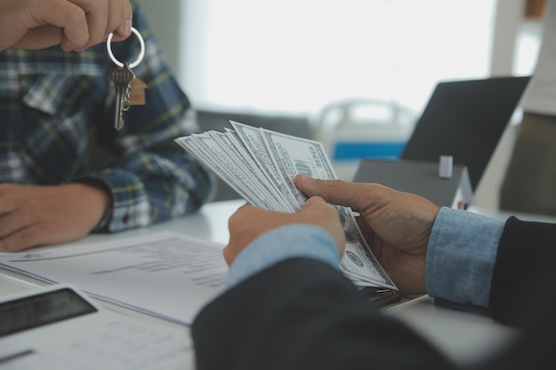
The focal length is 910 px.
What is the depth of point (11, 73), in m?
1.173
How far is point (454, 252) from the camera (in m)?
0.799
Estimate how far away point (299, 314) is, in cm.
58.2
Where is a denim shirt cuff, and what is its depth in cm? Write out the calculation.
Position in the image: (283, 250)
Opposite edges: (230, 266), (331, 237)
Size in pixels = √((331 - 230)² + (266 - 237)²) = 105 px
Physical size ≈ 7.5 cm
Depth = focal length · physical size / size in pixels = 910 · 7.5 / 105 = 65.0 cm
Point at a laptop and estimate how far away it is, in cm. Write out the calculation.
Position in the image: (465, 122)
Opposite edges: (401, 159), (529, 76)
Size in pixels = √((529 - 401)² + (159 - 76)²) = 153 px
Physical size ≈ 18.4 cm
Depth = focal length · physical size / size in pixels = 910 · 18.4 / 153 = 109.4 cm
